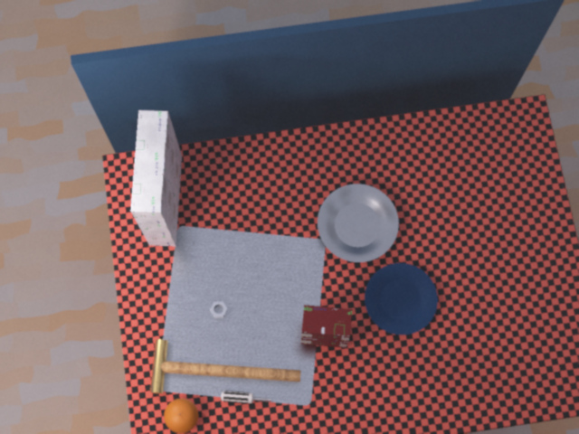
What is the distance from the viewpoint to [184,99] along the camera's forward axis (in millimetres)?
2362

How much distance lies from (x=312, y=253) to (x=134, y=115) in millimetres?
546

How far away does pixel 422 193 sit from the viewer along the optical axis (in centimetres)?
227.8

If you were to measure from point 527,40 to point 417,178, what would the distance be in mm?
403

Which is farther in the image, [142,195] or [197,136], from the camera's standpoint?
[197,136]

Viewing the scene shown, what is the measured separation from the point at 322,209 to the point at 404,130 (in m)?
0.266

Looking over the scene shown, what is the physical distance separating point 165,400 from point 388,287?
0.528 metres

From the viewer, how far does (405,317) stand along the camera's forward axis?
7.220ft

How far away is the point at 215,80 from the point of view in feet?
7.495

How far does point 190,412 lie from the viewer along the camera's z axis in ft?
6.868

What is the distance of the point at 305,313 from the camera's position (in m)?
2.043

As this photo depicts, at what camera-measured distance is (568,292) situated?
2219mm

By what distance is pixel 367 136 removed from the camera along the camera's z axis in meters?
2.313

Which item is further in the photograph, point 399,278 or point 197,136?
point 197,136

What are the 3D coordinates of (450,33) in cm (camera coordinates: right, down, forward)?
(34.5, -39.5, 222.6)

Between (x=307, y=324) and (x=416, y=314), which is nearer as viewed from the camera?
(x=307, y=324)

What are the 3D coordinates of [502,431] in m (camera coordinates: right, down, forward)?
(0.565, 0.570, 2.750)
